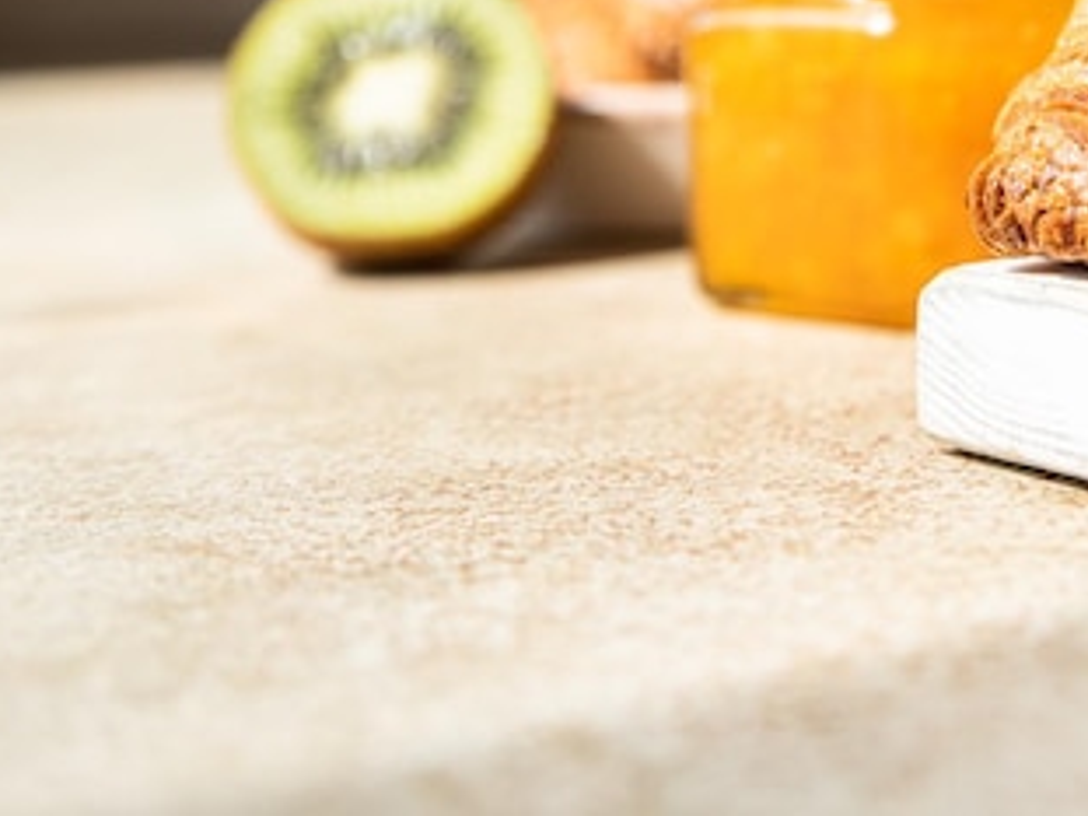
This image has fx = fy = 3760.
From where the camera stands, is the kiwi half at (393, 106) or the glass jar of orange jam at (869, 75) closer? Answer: The glass jar of orange jam.
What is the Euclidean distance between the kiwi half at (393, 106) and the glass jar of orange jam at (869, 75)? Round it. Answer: 5 in.
